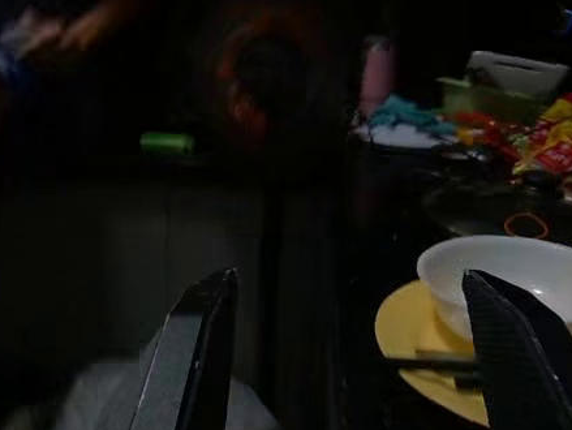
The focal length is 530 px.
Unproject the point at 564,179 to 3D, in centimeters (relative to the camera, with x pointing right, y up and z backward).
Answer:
(40.6, 5.3, -75.4)

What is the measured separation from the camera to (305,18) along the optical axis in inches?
32.89

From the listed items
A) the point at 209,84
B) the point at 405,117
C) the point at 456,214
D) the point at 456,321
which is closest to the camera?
the point at 456,321

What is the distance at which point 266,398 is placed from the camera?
3.328 ft

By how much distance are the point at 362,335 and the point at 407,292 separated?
62 millimetres

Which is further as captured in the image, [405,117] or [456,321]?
[405,117]

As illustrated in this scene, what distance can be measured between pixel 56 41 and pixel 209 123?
29.5cm

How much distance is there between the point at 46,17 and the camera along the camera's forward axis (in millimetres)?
968

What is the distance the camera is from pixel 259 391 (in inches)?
39.88

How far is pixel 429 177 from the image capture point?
853mm

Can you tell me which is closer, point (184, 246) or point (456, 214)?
point (456, 214)

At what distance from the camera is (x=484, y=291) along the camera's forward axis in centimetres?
10.1

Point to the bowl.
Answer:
(523,283)

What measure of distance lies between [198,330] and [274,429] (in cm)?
90.3

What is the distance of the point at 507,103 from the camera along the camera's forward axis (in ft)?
3.47

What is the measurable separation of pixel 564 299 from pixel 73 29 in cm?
89.6

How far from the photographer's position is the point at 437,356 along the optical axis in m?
0.37

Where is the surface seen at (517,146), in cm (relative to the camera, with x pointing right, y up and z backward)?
(43.3, 12.8, -96.9)
